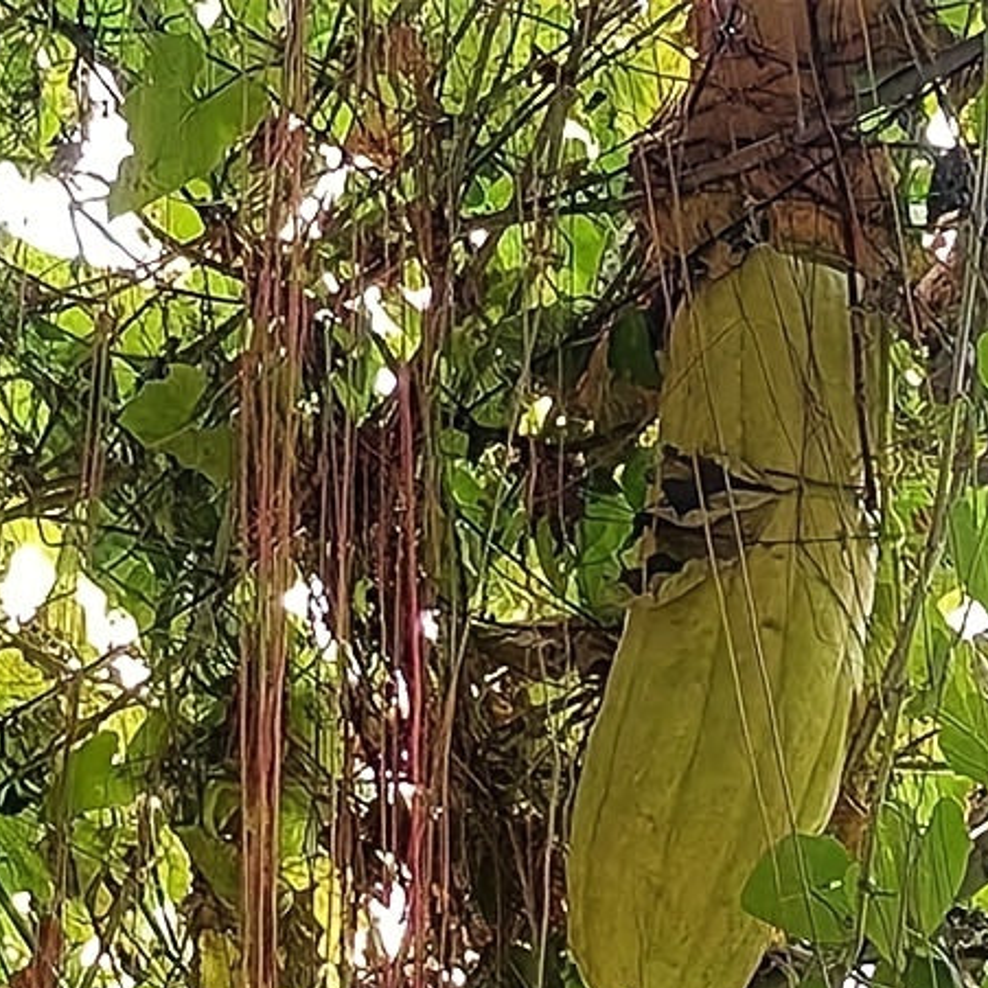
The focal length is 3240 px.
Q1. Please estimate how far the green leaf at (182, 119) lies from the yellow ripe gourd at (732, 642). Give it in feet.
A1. 1.2

